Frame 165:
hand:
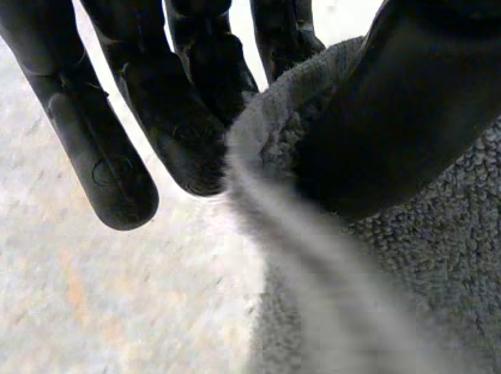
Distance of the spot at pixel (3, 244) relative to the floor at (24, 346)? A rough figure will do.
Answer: 14 cm
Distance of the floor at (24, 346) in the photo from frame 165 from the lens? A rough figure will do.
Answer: 59 cm
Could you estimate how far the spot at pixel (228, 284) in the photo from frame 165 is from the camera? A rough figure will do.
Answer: 63 cm
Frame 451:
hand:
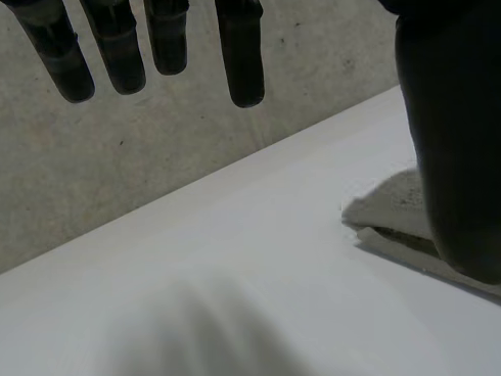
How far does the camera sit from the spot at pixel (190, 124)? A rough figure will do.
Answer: 62 cm
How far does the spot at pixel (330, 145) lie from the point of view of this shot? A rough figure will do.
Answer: 58 cm
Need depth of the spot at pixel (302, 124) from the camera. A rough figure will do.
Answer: 70 cm
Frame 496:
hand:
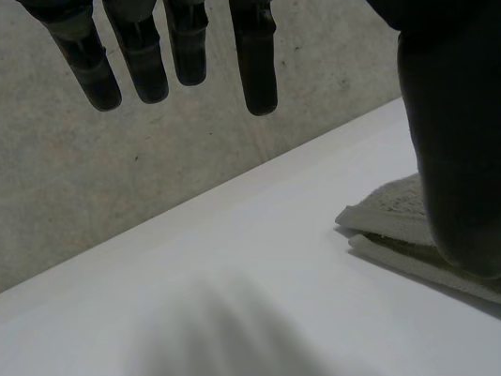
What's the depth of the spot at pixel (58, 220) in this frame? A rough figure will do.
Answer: 56 cm
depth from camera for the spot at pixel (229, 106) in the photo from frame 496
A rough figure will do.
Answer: 64 cm
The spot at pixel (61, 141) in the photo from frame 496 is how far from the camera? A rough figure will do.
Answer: 55 cm
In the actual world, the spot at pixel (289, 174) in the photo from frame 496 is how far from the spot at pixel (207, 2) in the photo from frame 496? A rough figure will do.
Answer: 31 cm
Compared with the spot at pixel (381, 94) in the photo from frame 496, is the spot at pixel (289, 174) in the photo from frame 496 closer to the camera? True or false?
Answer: True
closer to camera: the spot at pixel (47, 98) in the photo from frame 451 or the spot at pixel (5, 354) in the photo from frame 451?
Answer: The spot at pixel (5, 354) in the photo from frame 451
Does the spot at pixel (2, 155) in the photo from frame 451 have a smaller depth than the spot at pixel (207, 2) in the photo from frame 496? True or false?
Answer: True
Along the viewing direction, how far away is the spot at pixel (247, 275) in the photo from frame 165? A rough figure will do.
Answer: 64 cm
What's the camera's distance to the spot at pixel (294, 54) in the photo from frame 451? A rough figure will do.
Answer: 68 cm
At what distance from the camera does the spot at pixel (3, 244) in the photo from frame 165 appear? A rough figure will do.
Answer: 64 cm
